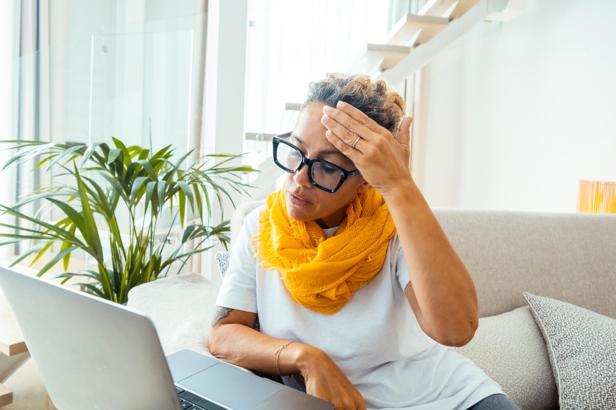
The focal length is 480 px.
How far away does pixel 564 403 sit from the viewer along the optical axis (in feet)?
3.76

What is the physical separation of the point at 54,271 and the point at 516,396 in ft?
6.75

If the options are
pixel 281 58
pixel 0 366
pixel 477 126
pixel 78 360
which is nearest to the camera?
pixel 78 360

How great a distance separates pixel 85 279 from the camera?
2382 millimetres

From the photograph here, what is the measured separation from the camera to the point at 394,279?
98 cm

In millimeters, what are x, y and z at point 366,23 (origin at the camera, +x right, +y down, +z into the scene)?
(377, -1168, 3103)

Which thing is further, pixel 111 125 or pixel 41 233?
pixel 111 125

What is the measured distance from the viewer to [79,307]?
0.57 meters

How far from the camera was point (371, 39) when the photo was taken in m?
3.13

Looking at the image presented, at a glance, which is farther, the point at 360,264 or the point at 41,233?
the point at 41,233

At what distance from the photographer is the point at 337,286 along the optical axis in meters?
0.95

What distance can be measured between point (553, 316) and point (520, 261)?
246mm

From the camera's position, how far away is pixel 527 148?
3.34m

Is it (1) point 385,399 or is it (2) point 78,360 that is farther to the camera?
(1) point 385,399

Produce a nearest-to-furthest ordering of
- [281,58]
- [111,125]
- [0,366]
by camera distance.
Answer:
[0,366]
[111,125]
[281,58]

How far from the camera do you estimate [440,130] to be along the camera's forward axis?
4056 millimetres

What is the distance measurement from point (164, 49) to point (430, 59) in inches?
65.4

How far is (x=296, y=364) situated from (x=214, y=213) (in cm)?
169

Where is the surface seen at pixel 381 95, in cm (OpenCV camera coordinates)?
(15, -22, 98)

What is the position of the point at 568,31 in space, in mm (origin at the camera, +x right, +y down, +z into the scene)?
(1638, -1093, 3023)

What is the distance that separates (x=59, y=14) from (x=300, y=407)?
227 centimetres

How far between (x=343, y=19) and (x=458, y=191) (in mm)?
1759

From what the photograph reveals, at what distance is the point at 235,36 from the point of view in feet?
8.13
